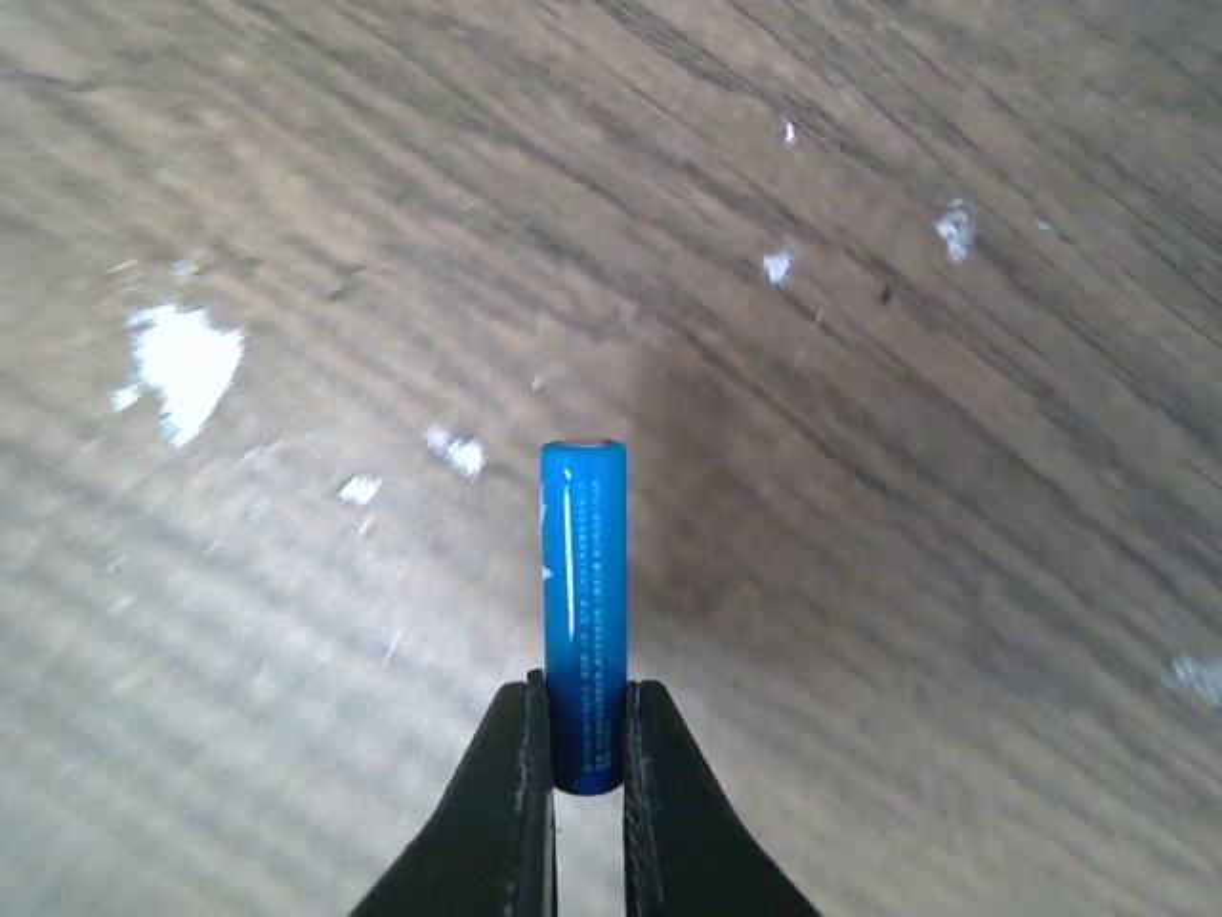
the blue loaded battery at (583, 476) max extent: 4.3 cm.
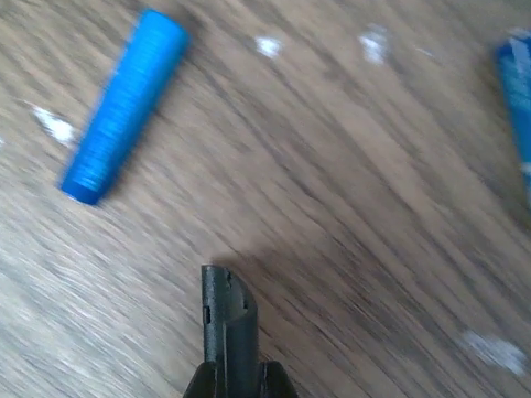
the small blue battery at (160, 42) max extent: 4.3 cm.
